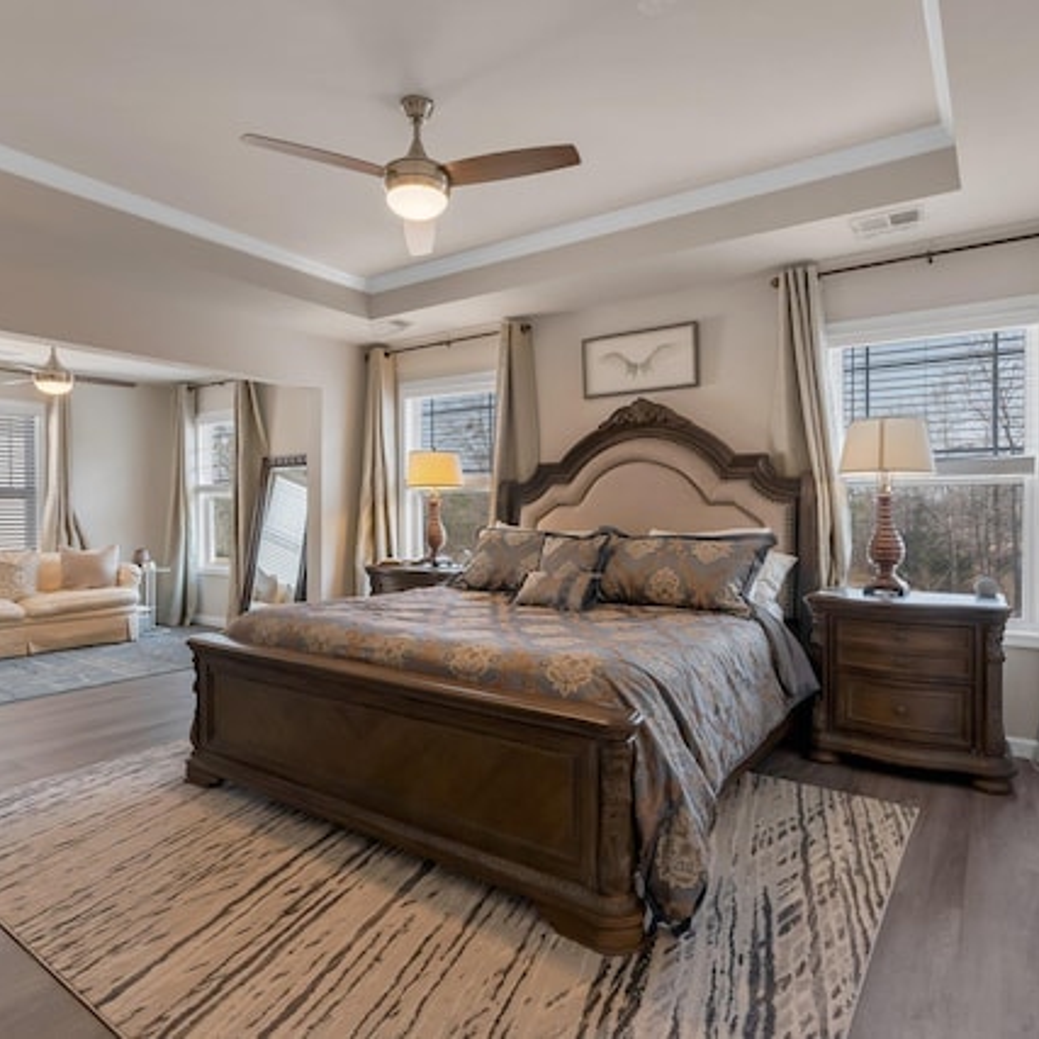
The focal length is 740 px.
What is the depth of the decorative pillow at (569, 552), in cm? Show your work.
Edges: (540, 552), (607, 552)
Physical size ≈ 34.9 cm
Apparent size = 607 − 540 = 67 px
Depth = focal length × physical size ÷ apparent size = 740 × 34.9 ÷ 67 = 385.5 cm
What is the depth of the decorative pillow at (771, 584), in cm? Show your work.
Edges: (787, 552), (772, 614)
Physical size ≈ 32.0 cm
Apparent size = √((787 − 772)² + (614 − 552)²) = 64 px
Depth = focal length × physical size ÷ apparent size = 740 × 32.0 ÷ 64 = 370.0 cm
